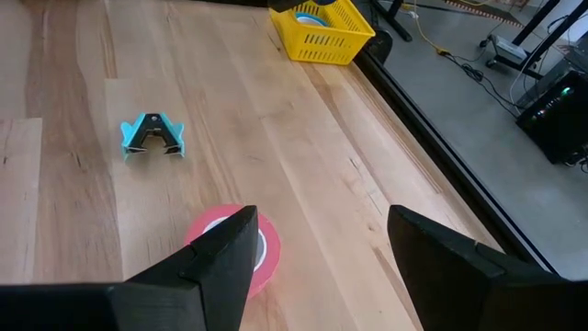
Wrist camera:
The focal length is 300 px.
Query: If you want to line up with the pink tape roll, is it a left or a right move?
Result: Left
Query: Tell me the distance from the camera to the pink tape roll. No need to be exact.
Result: 8 inches
